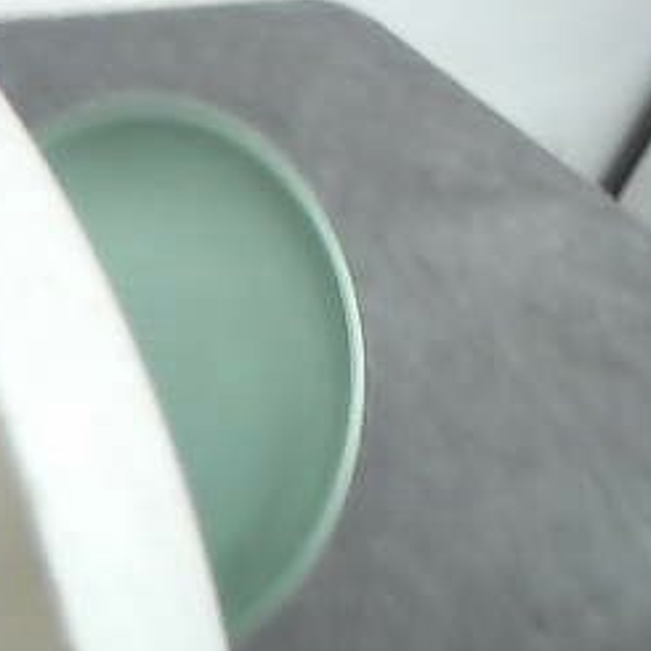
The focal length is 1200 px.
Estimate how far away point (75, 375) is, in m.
0.090
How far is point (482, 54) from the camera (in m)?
1.177
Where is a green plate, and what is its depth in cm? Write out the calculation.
Location: (213, 237)
Endpoints: (152, 97), (324, 540)
Apparent span = √((324 − 152)² + (540 − 97)²) = 475 px
Actual span ≈ 16.5 cm
Distance = focal length × actual span / apparent span = 1200 × 16.5 / 475 = 41.7 cm
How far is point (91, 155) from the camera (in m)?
0.436
